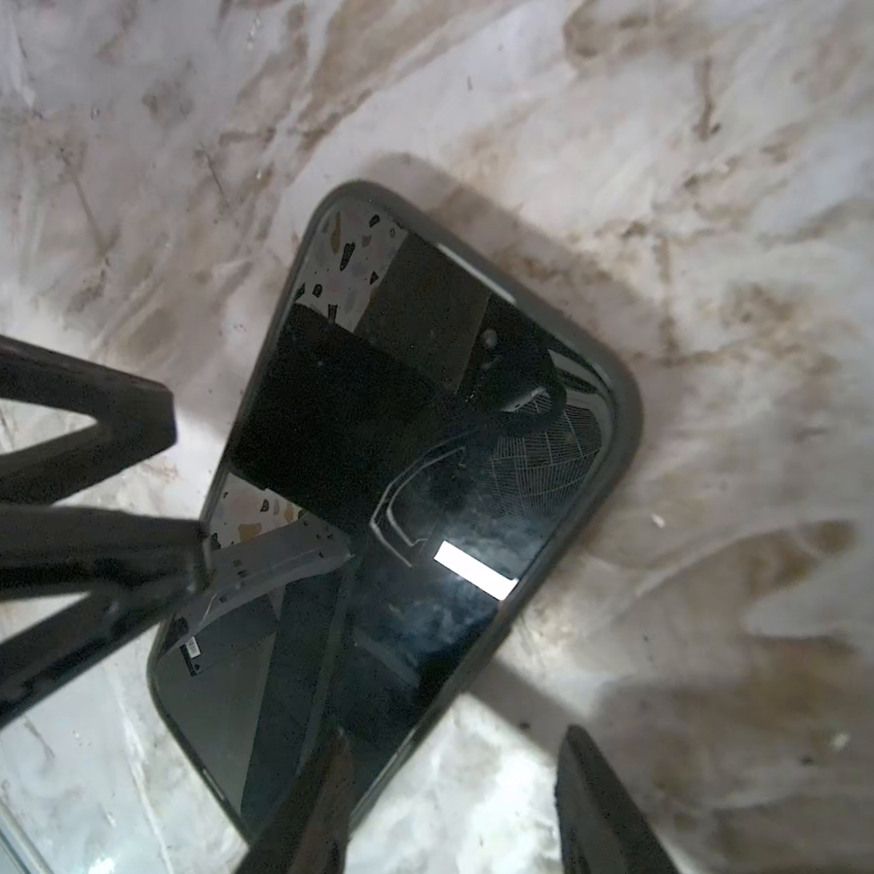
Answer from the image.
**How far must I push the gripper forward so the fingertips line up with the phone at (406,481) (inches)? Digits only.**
1

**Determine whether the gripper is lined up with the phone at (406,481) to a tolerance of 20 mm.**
no

